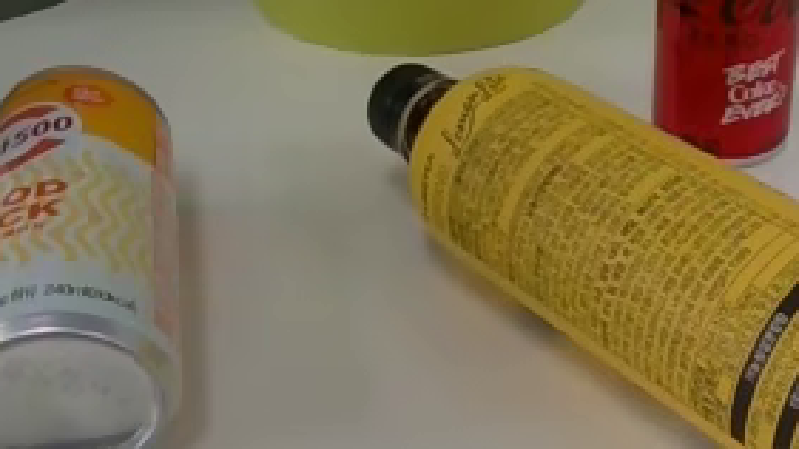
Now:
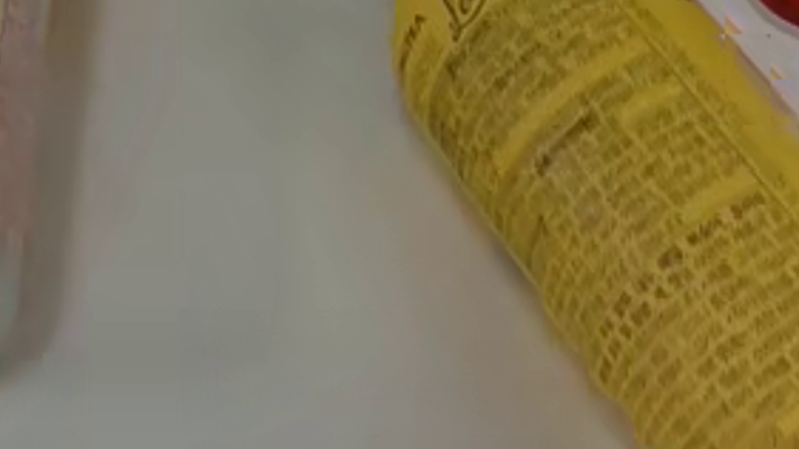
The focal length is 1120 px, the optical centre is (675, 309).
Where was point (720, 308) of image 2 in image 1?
[668, 244]
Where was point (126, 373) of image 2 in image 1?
[261, 438]
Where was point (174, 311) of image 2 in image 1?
[289, 398]
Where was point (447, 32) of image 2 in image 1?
[451, 156]
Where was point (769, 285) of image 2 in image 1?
[697, 221]
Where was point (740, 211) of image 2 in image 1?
[668, 187]
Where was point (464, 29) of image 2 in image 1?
[462, 149]
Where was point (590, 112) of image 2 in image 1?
[555, 165]
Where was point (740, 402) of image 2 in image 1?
[697, 294]
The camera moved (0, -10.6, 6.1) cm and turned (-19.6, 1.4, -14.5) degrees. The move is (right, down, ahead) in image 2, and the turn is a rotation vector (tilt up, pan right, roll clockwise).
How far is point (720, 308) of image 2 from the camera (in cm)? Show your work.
Same point in image 1: (668, 244)
Lens distortion: small
With the camera's turn undone = (668, 244) rotated by (19.6, -1.4, 14.5) degrees = (708, -164)
Disparity in y = -164 − 308 = -472 px
Pixels from centre = -164 − 309 = -473 px
Depth = (focal length × move down − pixels from centre × move ahead) / disparity = (1120 × (-10.6) − (-473) × 6.1) / (-472) = (-11872 − (-2885.3)) / (-472) = -8986.7 / (-472) = 19.0 cm
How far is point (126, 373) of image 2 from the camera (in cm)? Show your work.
Same point in image 1: (261, 438)
Lens distortion: small
With the camera's turn undone = (261, 438) rotated by (19.6, -1.4, 14.5) degrees = (244, -65)
Disparity in y = -65 − 373 = -438 px
Pixels from centre = -65 − 309 = -374 px
Depth = (focal length × move down − pixels from centre × move ahead) / disparity = (1120 × (-10.6) − (-374) × 6.1) / (-438) = (-11872 − (-2281.4)) / (-438) = -9590.6 / (-438) = 21.9 cm
